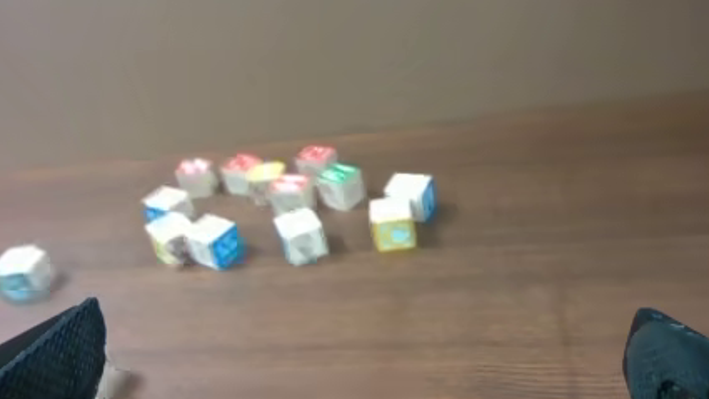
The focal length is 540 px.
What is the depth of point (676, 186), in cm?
43.8
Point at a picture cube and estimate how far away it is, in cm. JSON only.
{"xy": [297, 226], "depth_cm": 43.3}
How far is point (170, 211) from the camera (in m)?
0.502
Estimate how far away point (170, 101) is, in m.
0.656
